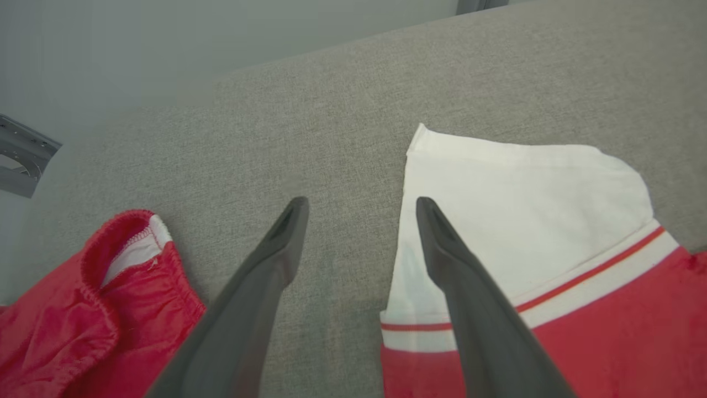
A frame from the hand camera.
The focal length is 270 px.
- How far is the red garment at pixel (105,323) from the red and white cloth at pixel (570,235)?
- 271 millimetres
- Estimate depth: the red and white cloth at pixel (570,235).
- 148 millimetres
